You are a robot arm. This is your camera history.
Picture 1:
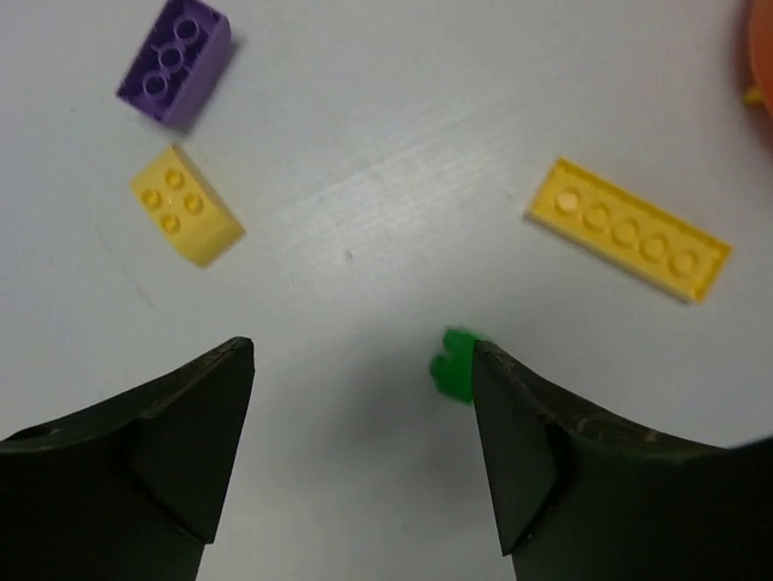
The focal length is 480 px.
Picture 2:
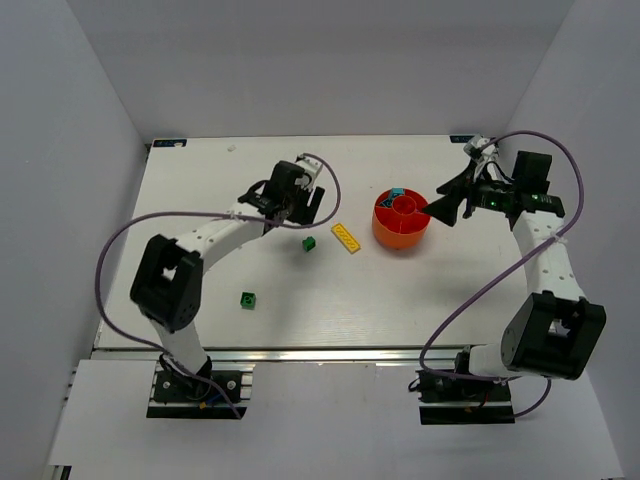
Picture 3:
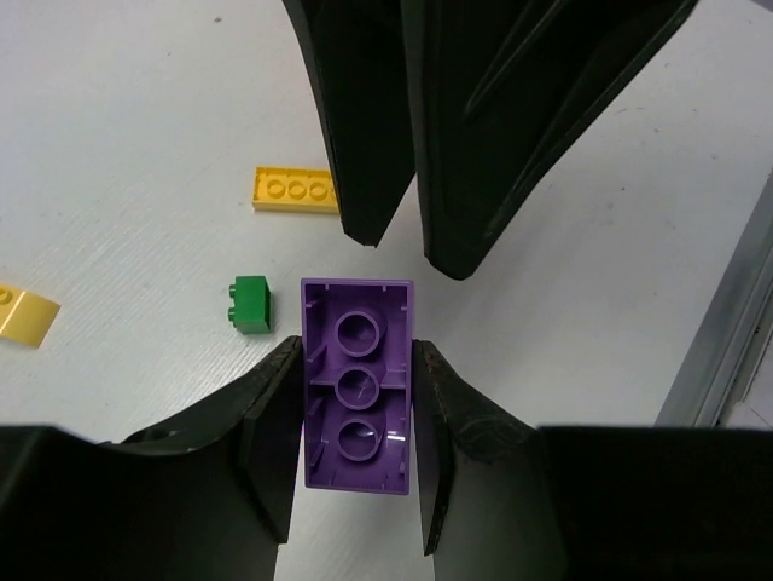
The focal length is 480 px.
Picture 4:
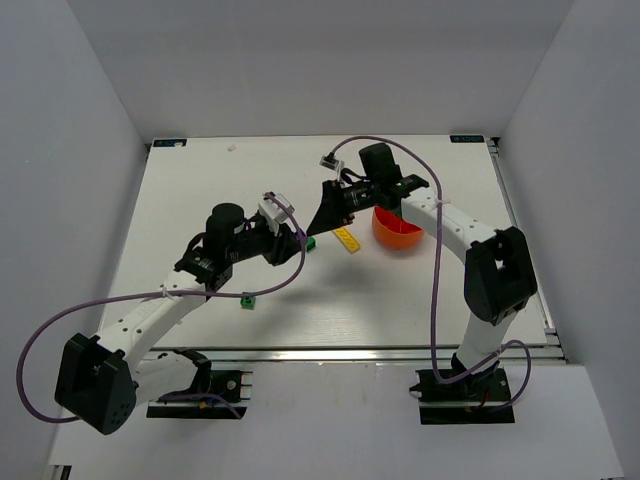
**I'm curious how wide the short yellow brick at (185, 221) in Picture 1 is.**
3cm

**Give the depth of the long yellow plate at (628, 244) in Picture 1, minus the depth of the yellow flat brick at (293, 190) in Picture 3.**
-13cm

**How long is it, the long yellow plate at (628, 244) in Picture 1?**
10cm

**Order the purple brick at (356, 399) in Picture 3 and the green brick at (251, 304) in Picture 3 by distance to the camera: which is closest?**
the purple brick

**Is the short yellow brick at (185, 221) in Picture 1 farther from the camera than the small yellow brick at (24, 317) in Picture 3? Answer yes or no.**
no

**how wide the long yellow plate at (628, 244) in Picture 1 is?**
3cm

